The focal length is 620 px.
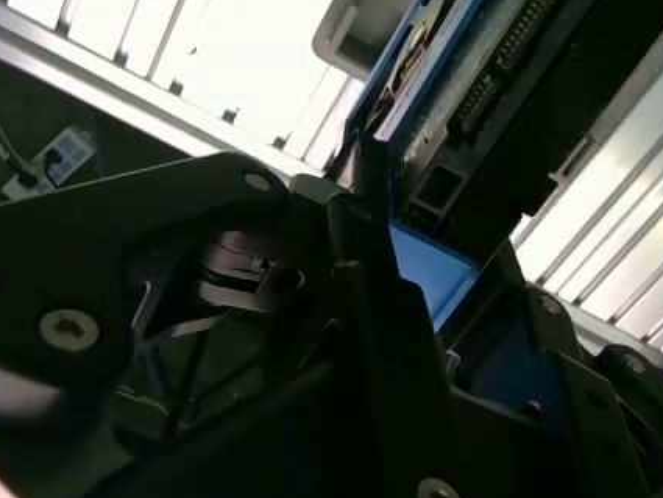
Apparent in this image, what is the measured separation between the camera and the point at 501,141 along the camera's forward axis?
0.120 m

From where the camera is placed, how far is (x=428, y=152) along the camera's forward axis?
0.419 ft

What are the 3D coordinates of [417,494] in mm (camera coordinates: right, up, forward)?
(9, -25, 64)

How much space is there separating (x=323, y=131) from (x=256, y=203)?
35.0 centimetres

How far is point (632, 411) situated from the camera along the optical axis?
10.7cm

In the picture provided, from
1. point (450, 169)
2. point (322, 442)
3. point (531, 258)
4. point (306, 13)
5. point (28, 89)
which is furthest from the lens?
point (28, 89)

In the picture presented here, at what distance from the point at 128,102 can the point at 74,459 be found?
0.414m

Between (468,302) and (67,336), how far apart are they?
0.088 meters

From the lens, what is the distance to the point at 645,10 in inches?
4.17

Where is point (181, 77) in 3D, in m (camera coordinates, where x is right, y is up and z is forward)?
(-0.103, 0.119, 0.434)

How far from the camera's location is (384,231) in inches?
4.40

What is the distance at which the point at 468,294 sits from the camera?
5.30 inches

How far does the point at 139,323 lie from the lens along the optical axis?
9.5 centimetres

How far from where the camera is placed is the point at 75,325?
70 mm

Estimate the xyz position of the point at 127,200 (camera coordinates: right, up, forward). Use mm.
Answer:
(-29, 7, 92)

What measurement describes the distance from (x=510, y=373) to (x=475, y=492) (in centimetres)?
4.9

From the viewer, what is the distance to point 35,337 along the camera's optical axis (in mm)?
67

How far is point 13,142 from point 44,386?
1.462m

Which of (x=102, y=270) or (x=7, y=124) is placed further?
(x=7, y=124)

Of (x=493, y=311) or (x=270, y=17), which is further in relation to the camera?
(x=270, y=17)

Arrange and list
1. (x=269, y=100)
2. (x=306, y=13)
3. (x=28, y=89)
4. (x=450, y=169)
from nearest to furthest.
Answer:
(x=450, y=169), (x=306, y=13), (x=269, y=100), (x=28, y=89)

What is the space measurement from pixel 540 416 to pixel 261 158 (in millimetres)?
381
